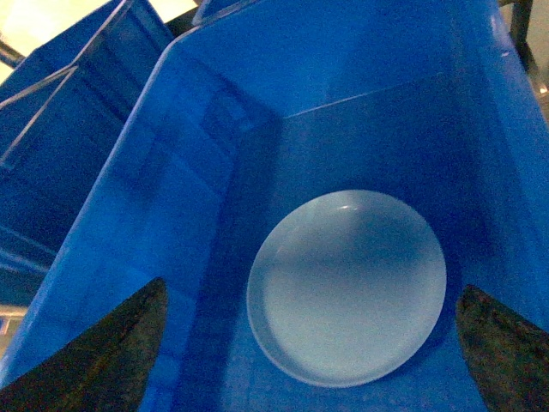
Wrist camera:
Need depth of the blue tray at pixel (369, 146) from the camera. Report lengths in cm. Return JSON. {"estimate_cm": 41.1}
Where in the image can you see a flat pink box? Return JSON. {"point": null}
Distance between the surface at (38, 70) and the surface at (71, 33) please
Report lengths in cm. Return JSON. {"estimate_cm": 19.6}
